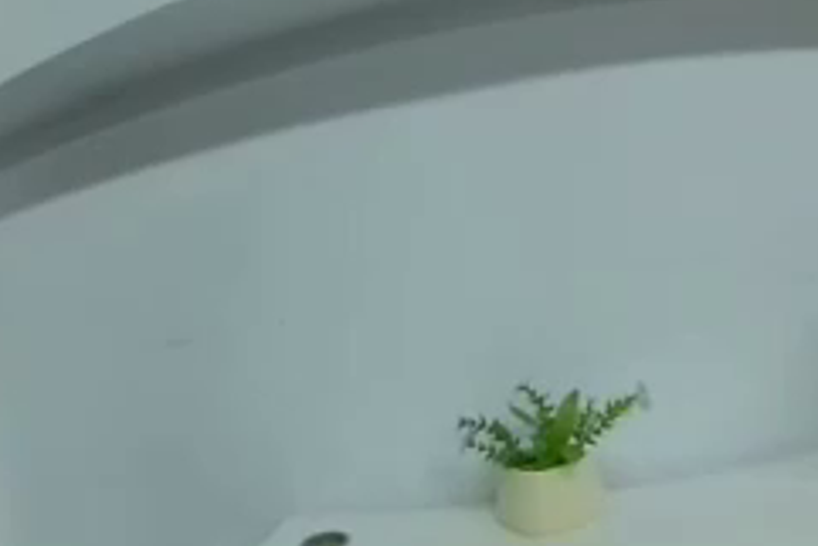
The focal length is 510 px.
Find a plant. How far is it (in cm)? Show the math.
Position in the image: (541, 435)
Endpoints: (459, 427), (609, 427)
Size in the image = 609 − 459 = 150 px
True size ≈ 18.6 cm
Depth = focal length × true size ÷ size in the image = 510 × 18.6 ÷ 150 = 63.2 cm
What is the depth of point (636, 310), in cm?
64.1
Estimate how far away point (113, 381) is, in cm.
81.8
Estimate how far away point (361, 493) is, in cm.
72.9
